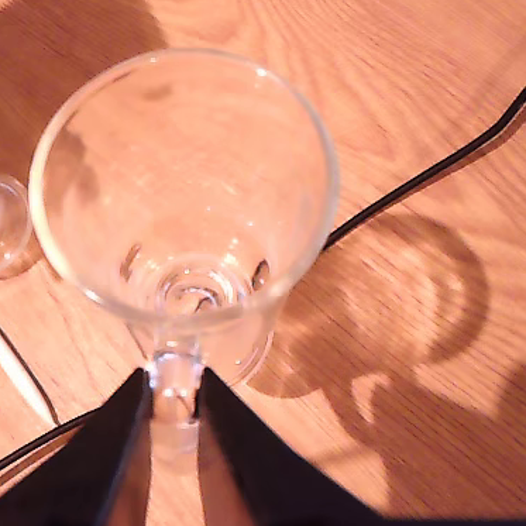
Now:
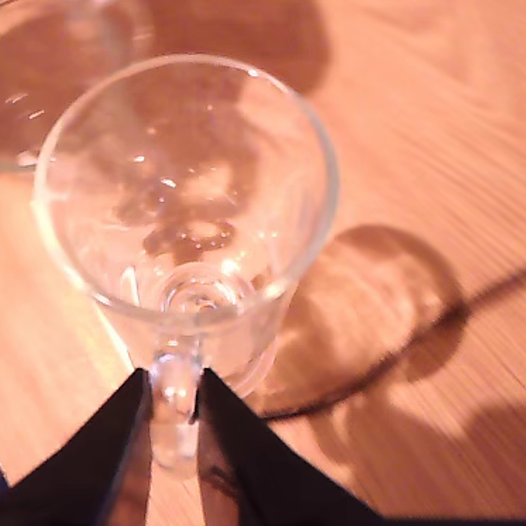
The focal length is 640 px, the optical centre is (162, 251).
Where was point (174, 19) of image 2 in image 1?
[17, 60]
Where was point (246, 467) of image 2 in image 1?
on the gripper
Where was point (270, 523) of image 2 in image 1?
on the gripper
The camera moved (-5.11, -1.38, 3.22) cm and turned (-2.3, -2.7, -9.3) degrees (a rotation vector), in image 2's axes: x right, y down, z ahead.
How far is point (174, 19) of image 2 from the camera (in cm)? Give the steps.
Same point in image 1: (17, 60)
Lens distortion: small
With the camera's turn undone = (17, 60) rotated by (2.3, 2.7, 9.3) degrees = (81, 15)
Shift in x = 81 - 174 = -93 px
Pixels from centre = 81 - 162 = -81 px
Depth = (focal length · move right - pixels from centre · move ahead) / shift = (640 · (-5.11) - (-81) · 3.22) / (-93) = (-3270.4 - (-260.82)) / (-93) = -3009.58 / (-93) = 32.4 cm
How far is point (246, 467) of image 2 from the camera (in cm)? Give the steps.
Same point in image 1: it moves with the camera, so can't triangulate
Depth by eye ≈ 9.0 cm
